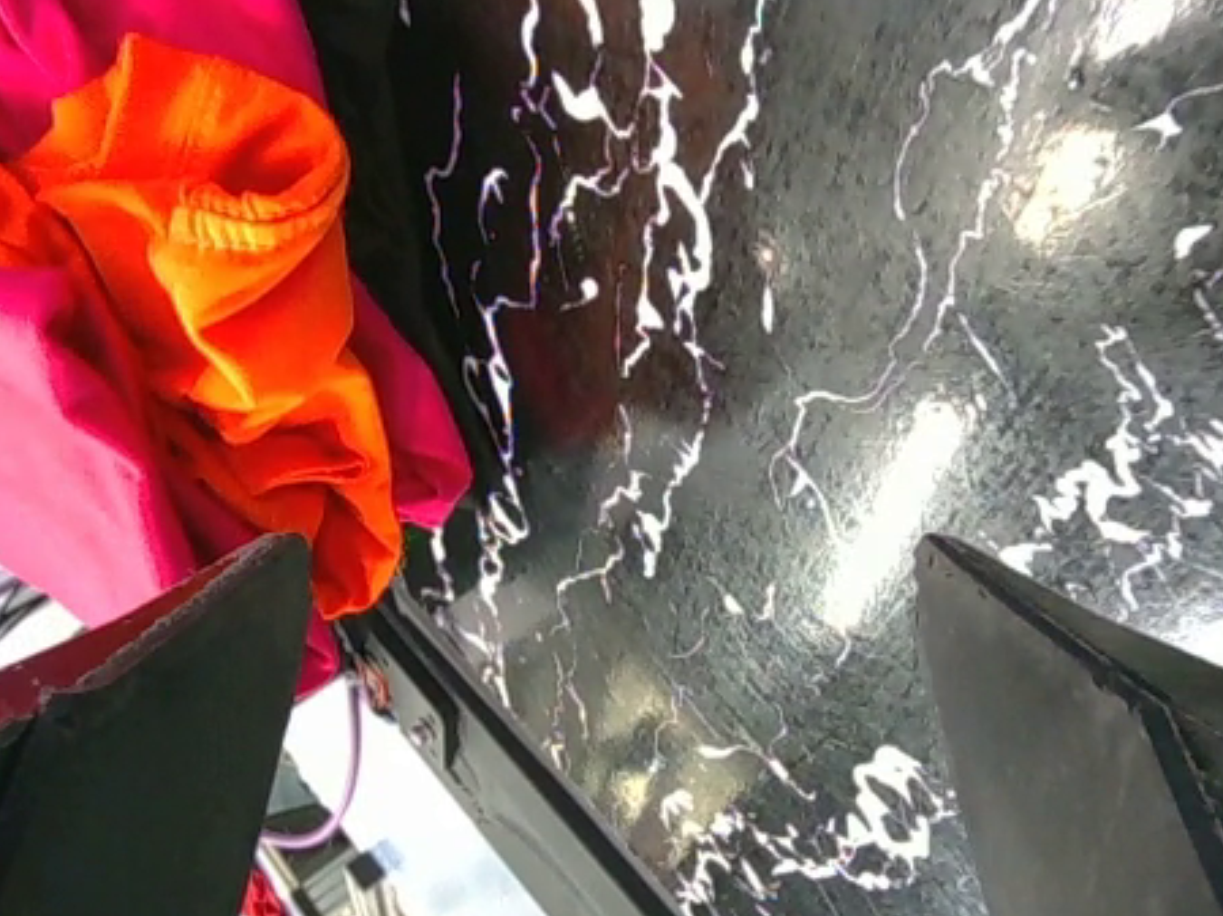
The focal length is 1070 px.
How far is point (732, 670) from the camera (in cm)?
29.6
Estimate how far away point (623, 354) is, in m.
0.263
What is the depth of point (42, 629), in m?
0.833
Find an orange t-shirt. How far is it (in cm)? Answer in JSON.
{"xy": [180, 186], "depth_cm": 23.6}
